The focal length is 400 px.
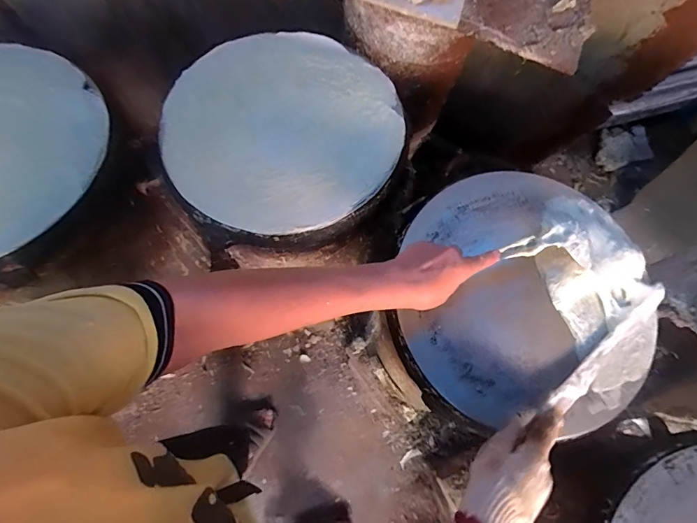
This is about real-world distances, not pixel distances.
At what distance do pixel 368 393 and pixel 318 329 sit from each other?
258 millimetres

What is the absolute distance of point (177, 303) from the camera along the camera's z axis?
31.6 centimetres

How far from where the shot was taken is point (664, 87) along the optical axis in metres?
1.49

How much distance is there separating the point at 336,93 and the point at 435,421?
1006 millimetres

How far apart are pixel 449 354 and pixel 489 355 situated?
0.170 feet

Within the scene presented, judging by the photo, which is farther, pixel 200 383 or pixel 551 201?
pixel 200 383

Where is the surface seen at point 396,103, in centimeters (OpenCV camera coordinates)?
(7.7, -25.4, 63.4)

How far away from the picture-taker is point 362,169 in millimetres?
587

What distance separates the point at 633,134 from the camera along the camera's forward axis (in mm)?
1532

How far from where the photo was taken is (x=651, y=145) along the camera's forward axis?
5.121 feet

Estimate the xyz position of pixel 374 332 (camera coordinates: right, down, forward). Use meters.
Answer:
(0.053, 0.142, 0.793)

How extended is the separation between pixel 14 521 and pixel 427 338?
434 millimetres

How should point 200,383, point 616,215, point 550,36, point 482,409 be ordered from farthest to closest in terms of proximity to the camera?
point 616,215 → point 200,383 → point 550,36 → point 482,409

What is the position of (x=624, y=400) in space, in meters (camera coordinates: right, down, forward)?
(0.365, 0.183, 0.509)

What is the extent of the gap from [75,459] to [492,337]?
1.506 feet

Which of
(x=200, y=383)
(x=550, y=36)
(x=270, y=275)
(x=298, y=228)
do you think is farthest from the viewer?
(x=200, y=383)

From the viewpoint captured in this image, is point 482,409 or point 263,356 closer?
point 482,409

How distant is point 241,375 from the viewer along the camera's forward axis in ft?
4.22

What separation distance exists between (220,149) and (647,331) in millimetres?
672

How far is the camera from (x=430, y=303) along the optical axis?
430 millimetres

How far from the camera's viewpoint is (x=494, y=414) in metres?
0.50

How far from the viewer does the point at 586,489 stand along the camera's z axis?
54.7 centimetres

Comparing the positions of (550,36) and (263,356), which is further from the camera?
(263,356)
